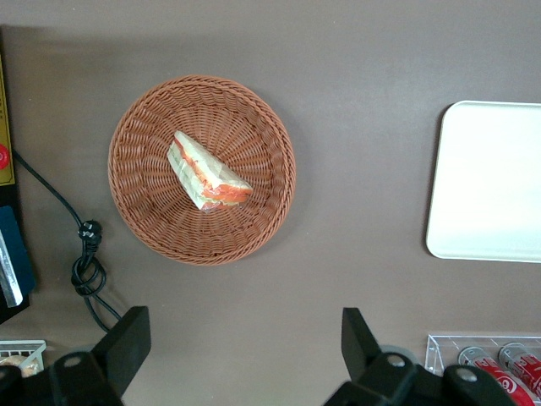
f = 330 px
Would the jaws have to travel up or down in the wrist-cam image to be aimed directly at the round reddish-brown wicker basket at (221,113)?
Up.
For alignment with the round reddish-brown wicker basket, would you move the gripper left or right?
Left.
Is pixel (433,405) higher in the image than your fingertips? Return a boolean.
False.
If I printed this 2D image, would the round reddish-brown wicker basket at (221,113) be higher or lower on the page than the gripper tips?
Higher.
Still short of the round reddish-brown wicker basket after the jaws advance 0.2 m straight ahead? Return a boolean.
True
